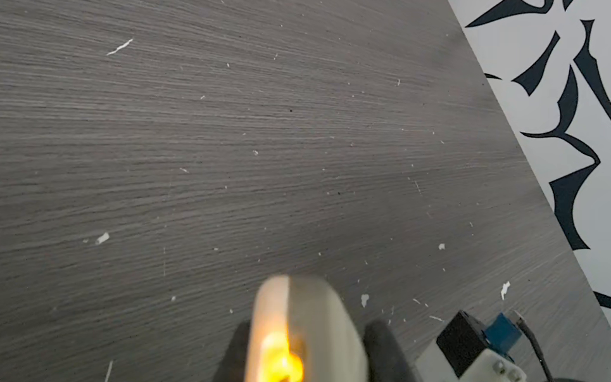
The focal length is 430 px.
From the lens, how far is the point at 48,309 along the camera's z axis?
0.666 feet

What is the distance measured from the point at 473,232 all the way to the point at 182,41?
1.218 ft

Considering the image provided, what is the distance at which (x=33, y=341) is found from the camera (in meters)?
0.196

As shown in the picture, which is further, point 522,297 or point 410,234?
point 522,297

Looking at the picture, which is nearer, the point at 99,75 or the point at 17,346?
the point at 17,346

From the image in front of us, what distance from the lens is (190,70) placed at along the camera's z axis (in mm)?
300

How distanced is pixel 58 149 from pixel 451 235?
14.76 inches

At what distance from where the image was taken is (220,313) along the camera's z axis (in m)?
0.258

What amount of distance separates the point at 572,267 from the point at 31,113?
706 millimetres

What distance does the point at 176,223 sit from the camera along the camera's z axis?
0.840 feet

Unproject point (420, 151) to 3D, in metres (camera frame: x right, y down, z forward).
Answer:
(0.133, -0.046, 0.486)

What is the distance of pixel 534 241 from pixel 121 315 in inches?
21.77

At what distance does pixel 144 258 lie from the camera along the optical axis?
0.238 meters

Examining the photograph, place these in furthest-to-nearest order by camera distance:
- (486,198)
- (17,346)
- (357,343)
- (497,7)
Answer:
(497,7)
(486,198)
(17,346)
(357,343)

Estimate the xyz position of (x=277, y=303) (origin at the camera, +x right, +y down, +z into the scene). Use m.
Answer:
(-0.005, 0.018, 0.079)

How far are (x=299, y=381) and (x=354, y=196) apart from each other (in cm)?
30.7

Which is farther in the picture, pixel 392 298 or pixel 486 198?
pixel 486 198

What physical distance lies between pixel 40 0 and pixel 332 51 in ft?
0.898

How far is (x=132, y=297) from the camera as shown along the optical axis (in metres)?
0.228

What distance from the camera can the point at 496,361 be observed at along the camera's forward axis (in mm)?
257

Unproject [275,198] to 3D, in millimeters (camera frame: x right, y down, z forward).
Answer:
(-21, 3, 314)

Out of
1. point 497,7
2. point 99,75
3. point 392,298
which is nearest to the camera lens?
point 99,75

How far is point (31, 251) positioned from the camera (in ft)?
0.668
